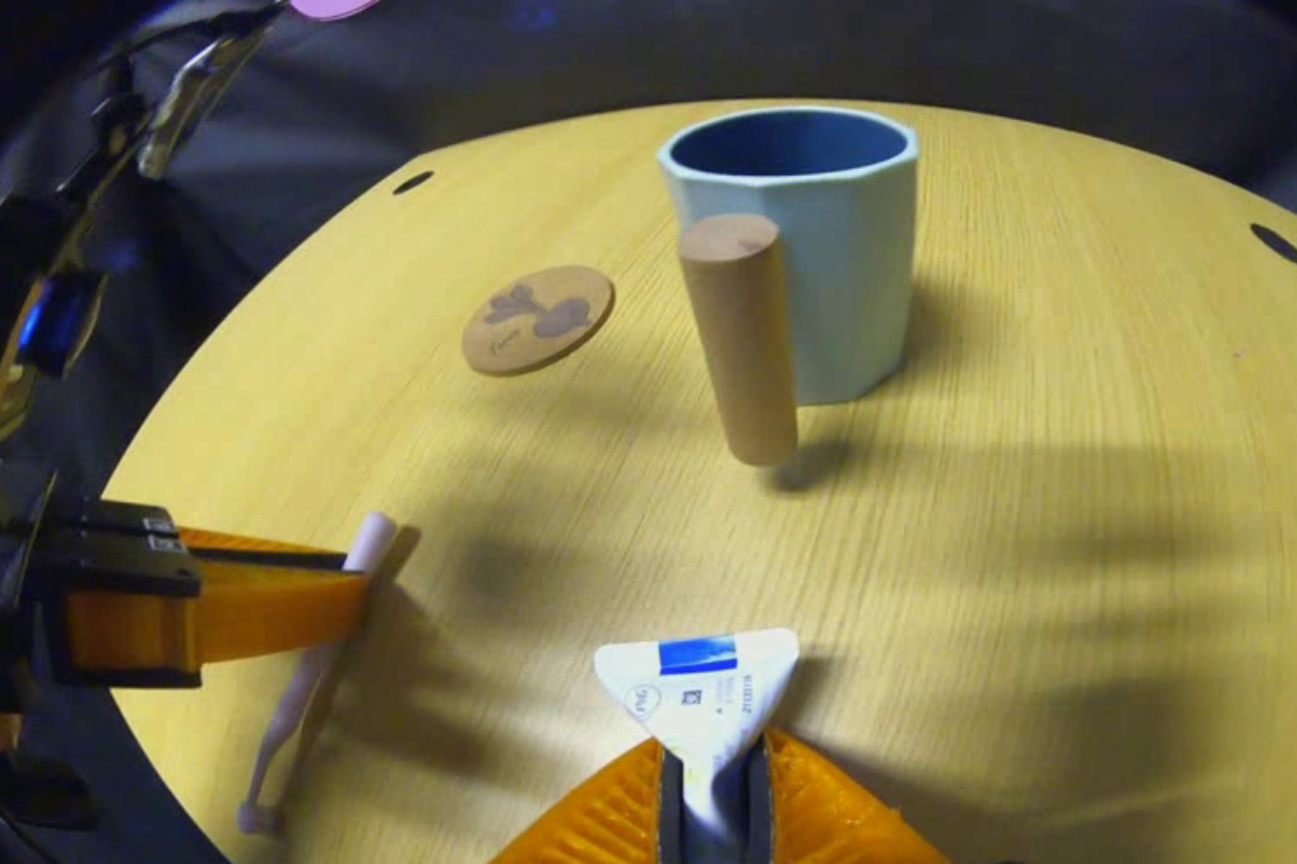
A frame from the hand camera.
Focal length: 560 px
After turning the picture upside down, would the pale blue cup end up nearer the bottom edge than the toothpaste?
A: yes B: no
A: yes
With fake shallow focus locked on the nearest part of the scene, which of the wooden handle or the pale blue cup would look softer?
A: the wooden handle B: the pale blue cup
B: the pale blue cup
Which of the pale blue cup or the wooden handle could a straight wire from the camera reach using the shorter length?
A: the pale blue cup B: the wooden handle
B: the wooden handle
